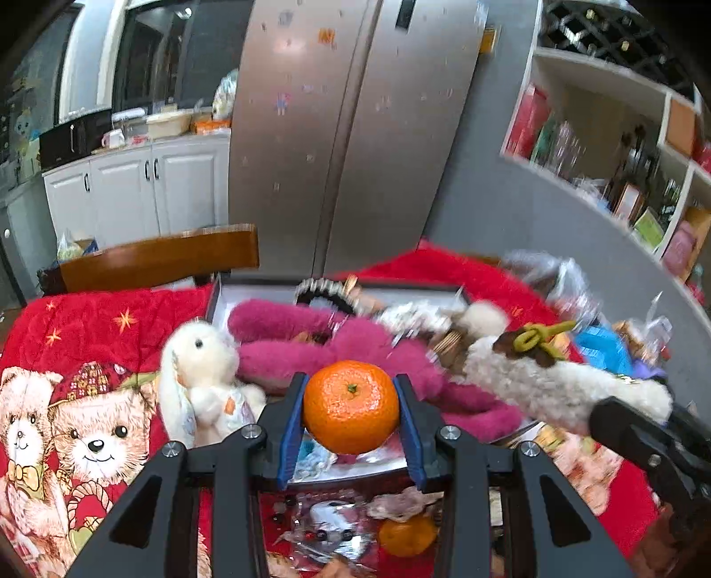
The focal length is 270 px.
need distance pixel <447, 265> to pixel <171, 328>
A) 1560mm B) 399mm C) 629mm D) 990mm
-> B
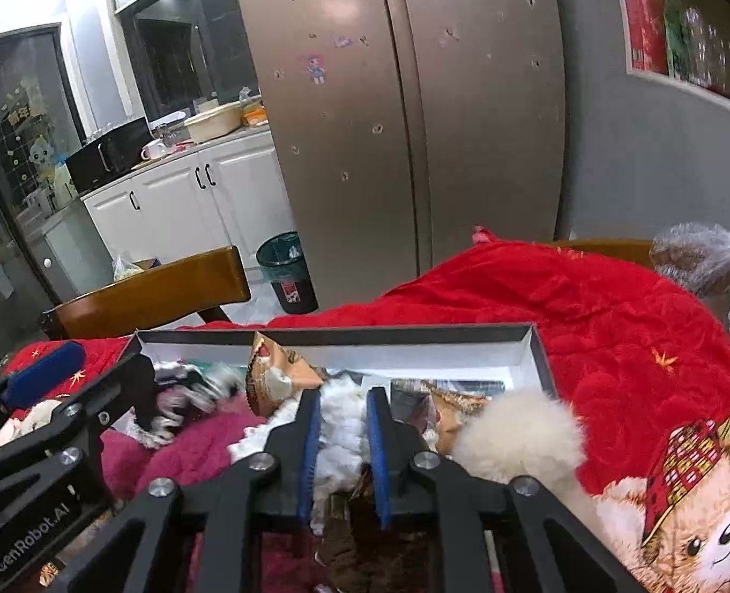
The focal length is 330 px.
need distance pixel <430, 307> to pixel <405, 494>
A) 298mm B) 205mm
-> B
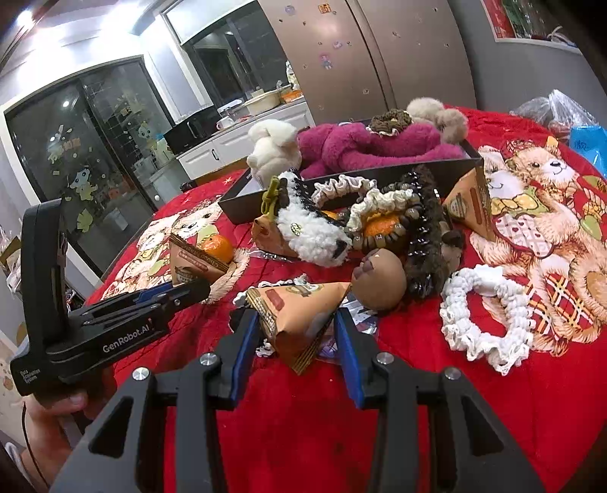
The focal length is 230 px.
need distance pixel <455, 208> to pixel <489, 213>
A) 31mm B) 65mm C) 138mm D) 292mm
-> A
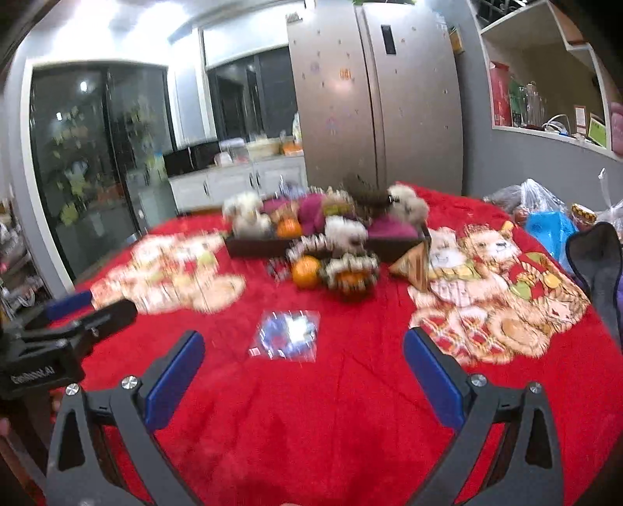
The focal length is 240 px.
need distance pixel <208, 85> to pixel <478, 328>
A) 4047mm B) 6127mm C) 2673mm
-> C
